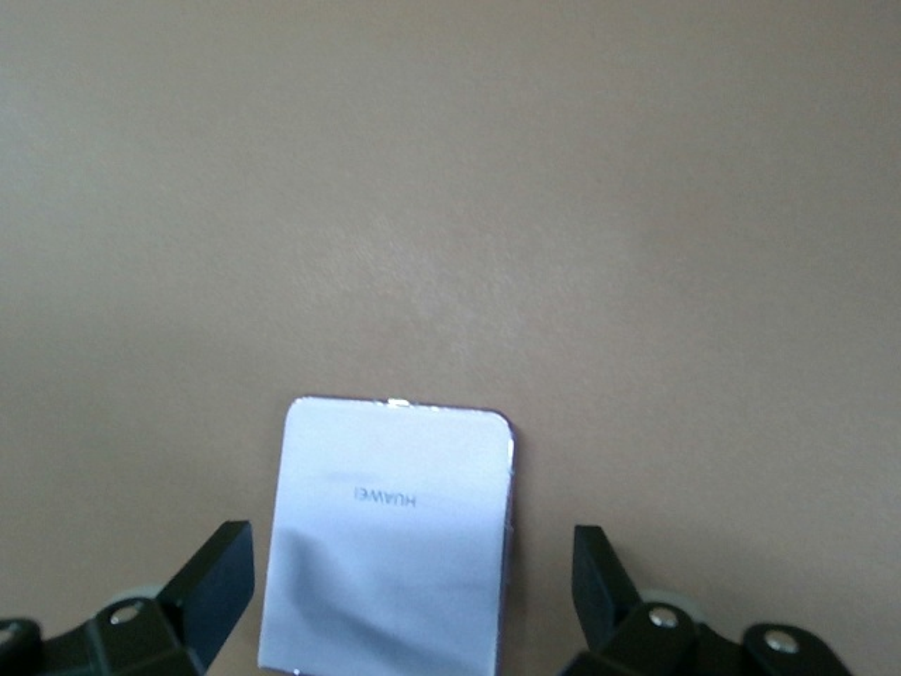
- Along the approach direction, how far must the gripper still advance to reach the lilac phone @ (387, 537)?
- 9 millimeters.
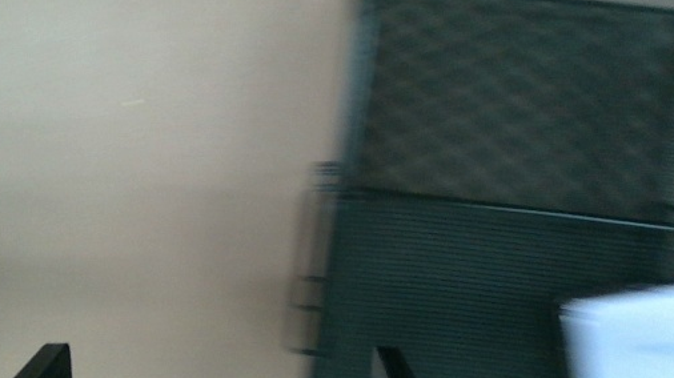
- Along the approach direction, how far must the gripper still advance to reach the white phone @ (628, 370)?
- 78 millimeters.
